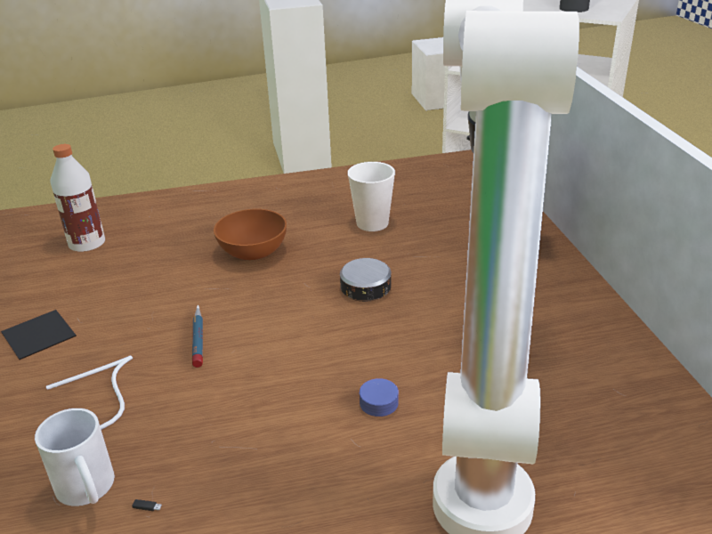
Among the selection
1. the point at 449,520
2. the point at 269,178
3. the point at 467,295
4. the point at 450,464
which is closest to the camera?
the point at 467,295

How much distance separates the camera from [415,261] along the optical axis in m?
1.333

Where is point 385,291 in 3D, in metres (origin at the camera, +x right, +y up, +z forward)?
(0.049, -0.040, 1.239)

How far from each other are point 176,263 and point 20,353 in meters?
0.309

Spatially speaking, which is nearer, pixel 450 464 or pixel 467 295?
pixel 467 295

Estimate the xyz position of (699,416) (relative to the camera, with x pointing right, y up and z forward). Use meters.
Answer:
(0.452, -0.197, 0.997)

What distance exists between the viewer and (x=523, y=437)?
761mm

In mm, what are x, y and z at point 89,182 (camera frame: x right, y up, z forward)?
(-477, 151, 1357)

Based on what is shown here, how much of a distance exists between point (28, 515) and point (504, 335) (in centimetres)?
60.1

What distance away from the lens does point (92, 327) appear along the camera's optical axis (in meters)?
1.201

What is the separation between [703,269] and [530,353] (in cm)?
26.3

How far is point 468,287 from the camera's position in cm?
74.8

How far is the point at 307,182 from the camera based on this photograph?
160.1 centimetres

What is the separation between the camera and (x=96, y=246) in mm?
1406

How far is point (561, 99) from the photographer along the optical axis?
653 millimetres

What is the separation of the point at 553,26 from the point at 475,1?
1.090ft

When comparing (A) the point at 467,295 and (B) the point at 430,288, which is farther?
(B) the point at 430,288

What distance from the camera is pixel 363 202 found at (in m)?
1.386

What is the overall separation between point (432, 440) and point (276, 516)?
0.224 m

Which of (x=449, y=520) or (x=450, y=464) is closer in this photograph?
(x=449, y=520)

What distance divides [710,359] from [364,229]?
646 mm

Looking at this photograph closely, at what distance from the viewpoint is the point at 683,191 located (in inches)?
40.11

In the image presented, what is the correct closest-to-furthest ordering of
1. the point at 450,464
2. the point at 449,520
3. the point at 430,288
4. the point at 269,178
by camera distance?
the point at 449,520 < the point at 450,464 < the point at 430,288 < the point at 269,178
